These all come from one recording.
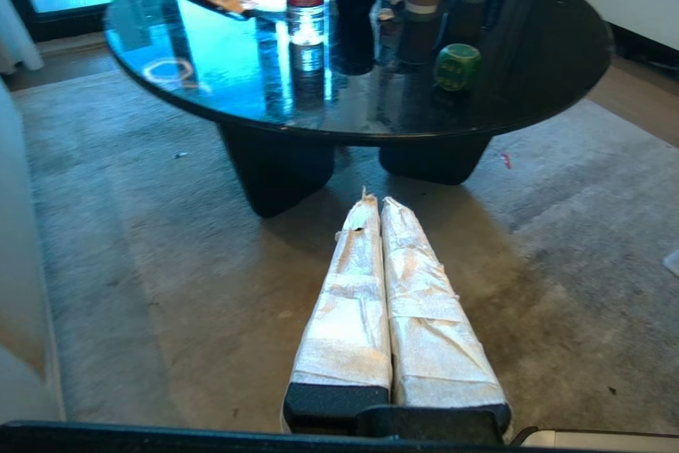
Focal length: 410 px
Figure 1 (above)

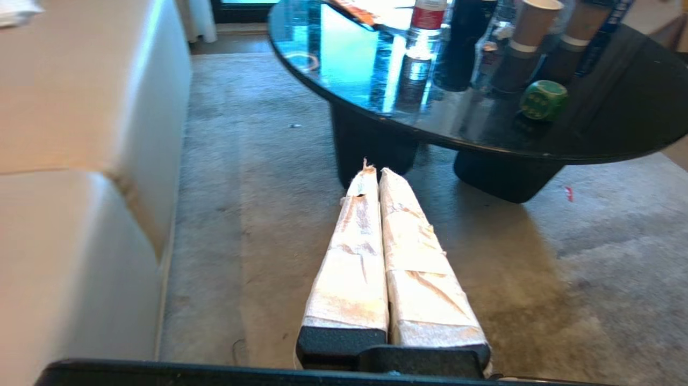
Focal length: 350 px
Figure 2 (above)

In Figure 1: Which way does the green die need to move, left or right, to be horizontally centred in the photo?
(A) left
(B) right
(A)

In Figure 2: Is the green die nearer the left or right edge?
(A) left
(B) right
(B)

